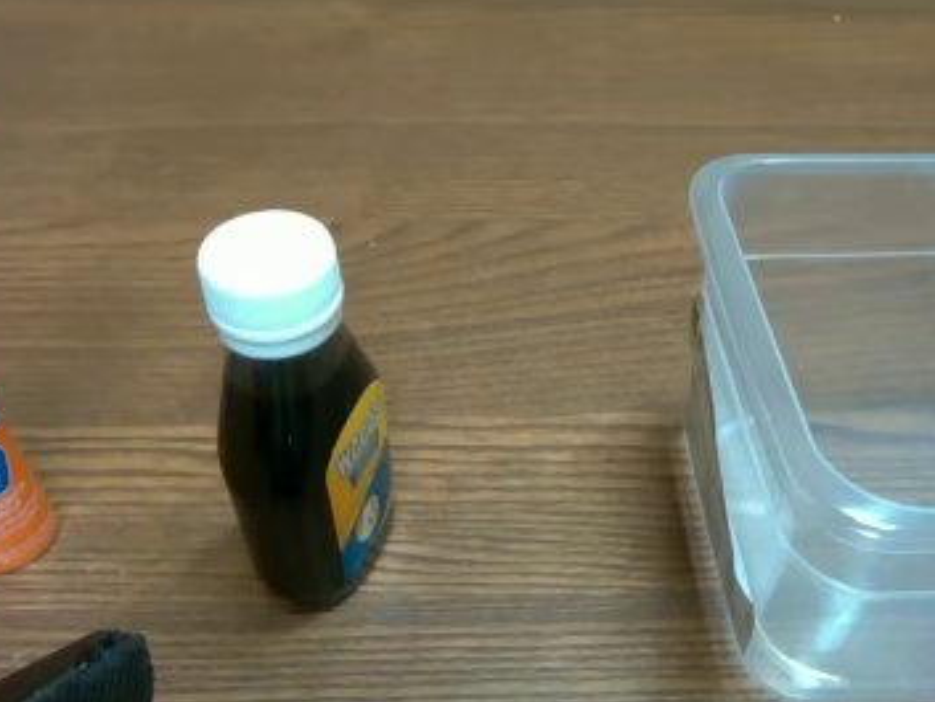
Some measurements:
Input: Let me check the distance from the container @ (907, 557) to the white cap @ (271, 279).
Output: Approximately 14.5 centimeters.
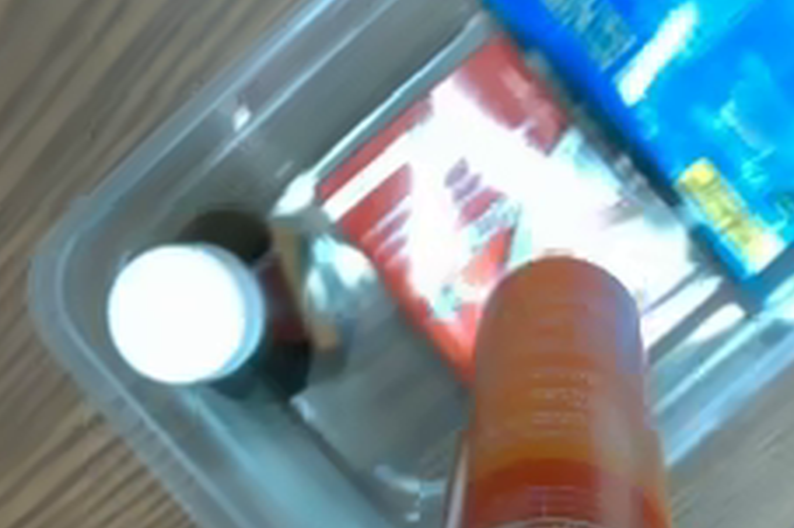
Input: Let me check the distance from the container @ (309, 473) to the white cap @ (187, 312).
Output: Approximately 12.2 centimeters.
